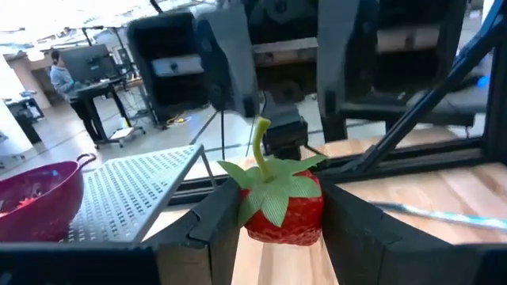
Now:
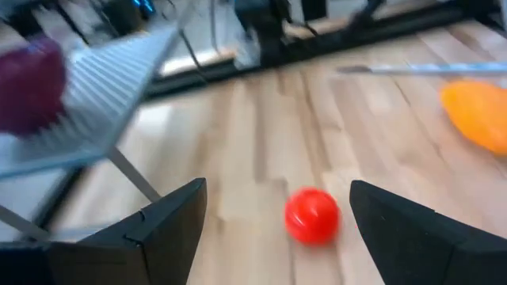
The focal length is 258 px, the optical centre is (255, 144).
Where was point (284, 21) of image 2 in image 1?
[302, 147]
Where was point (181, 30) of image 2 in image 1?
[201, 146]
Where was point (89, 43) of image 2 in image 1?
[130, 124]
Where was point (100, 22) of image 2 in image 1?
[145, 108]
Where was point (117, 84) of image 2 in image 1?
[128, 207]
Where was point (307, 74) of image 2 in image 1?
hidden
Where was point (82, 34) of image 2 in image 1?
[127, 117]
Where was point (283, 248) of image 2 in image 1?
out of view
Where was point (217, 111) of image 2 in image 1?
hidden
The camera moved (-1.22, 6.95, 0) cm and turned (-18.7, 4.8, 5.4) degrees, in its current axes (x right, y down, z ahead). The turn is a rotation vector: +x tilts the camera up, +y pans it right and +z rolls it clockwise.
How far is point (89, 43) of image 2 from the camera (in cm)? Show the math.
In image 1: (130, 124)
Lens distortion: small
Without the rotation = (130, 124) rotated by (18.7, -4.8, -5.4) degrees = (85, 46)
Disparity in x = 85 - 89 = -4 px, too small to triangulate
Estimated depth ≈ 381.2 cm
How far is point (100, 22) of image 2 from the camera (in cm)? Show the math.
In image 1: (145, 108)
Lens distortion: small
Without the rotation = (145, 108) rotated by (18.7, -4.8, -5.4) degrees = (97, 25)
Disparity in x = 97 - 100 = -3 px, too small to triangulate
Estimated depth ≈ 383.9 cm
